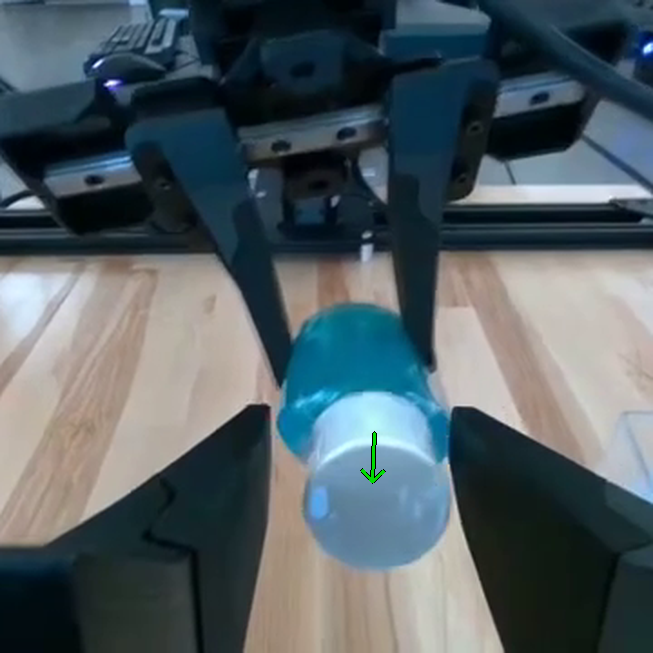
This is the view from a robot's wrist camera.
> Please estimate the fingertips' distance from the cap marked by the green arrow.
2.4 cm
